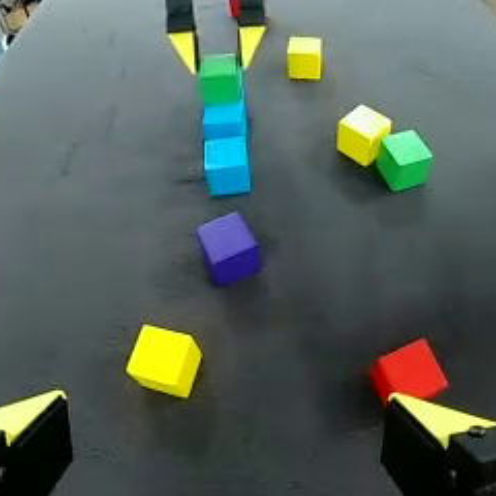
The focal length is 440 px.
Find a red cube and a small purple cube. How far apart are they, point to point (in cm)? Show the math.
Red cube: at (408, 370), depth ≈ 20.8 cm
Small purple cube: at (230, 246), depth ≈ 26.5 cm
Offset across the image ≈ 11.3 cm
Depth offset = 26.5 - 20.8 = 5.7 cm
Distance = √(offset across the image² + depth offset²) = √(11.3² + 5.7²) = 12.7 cm
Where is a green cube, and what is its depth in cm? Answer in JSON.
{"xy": [404, 160], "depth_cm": 28.5}
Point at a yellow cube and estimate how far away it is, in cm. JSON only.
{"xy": [166, 356], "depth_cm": 23.1}
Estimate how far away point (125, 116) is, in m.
0.398
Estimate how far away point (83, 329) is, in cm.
27.8
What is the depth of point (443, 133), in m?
0.335
